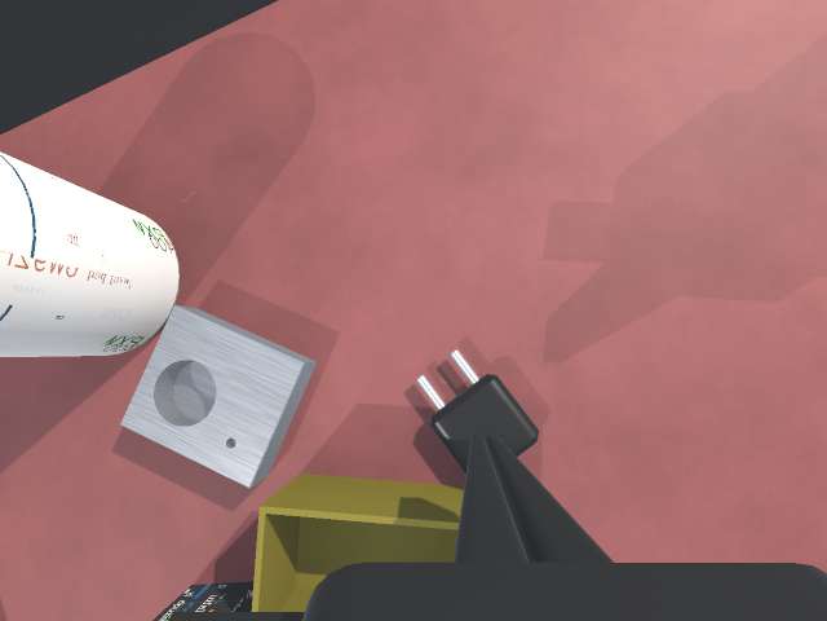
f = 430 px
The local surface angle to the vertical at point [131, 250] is 0°.
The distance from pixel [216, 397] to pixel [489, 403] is 120 mm.
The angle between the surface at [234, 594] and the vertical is 0°.
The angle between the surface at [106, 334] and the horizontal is 90°.
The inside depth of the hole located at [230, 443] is 5 mm.
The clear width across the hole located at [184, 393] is 29 mm.
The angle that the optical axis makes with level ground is 83°.
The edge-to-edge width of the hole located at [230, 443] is 4 mm.
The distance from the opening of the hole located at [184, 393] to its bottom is 14 mm.
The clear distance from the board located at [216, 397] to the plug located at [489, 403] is 49 mm.
